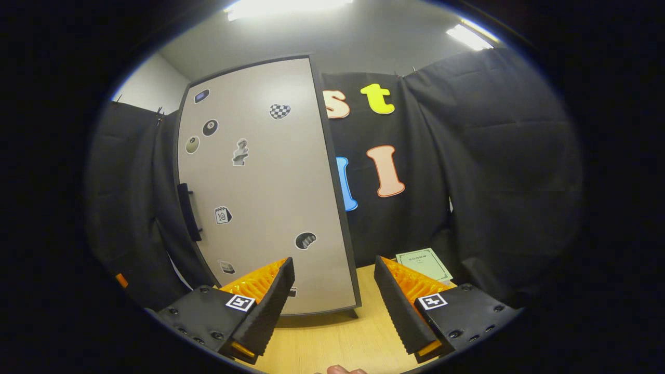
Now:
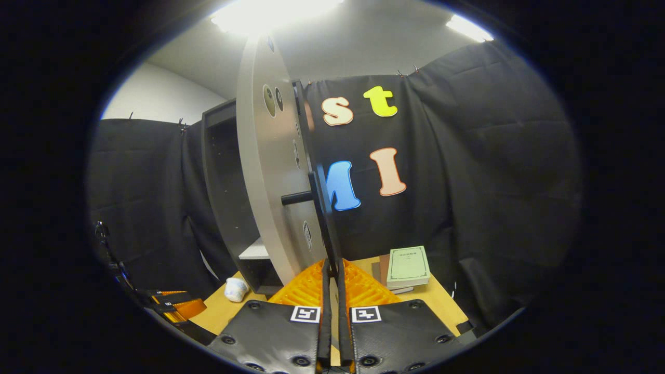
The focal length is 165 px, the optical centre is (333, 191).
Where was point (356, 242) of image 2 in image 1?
hidden
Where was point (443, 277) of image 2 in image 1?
hidden
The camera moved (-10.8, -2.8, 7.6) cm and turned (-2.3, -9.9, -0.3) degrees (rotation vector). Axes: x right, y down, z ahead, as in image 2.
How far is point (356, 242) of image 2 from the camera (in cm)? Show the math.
Match in image 1: hidden, so can't triangulate
Depth by eye ≈ 96.1 cm
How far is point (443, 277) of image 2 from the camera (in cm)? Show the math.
Match in image 1: hidden, so can't triangulate
Depth by eye ≈ 83.4 cm
